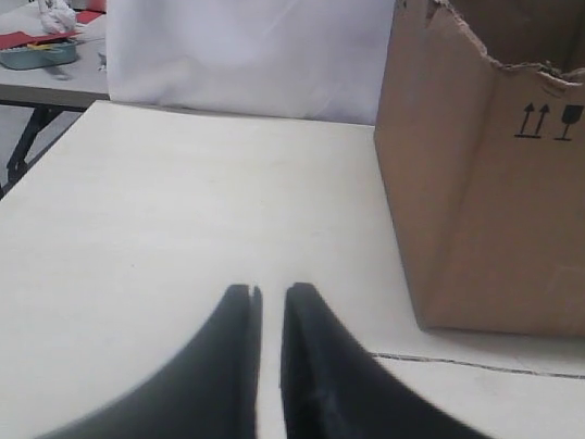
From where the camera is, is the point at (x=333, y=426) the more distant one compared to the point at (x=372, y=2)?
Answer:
no
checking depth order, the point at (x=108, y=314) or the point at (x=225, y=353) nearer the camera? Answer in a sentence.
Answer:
From the camera's viewpoint, the closer of the point at (x=108, y=314) and the point at (x=225, y=353) is the point at (x=225, y=353).
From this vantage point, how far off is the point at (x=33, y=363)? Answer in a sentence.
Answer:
The camera's distance to the point at (x=33, y=363) comes out to 348 millimeters.
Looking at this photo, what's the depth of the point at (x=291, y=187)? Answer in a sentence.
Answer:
The distance from the camera to the point at (x=291, y=187) is 554 millimeters.
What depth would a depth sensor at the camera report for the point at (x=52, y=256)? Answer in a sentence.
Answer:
In this image, the depth of the point at (x=52, y=256) is roughly 440 millimeters.
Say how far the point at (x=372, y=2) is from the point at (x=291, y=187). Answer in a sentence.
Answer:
The distance separating the point at (x=372, y=2) and the point at (x=291, y=187) is roughly 248 millimeters.
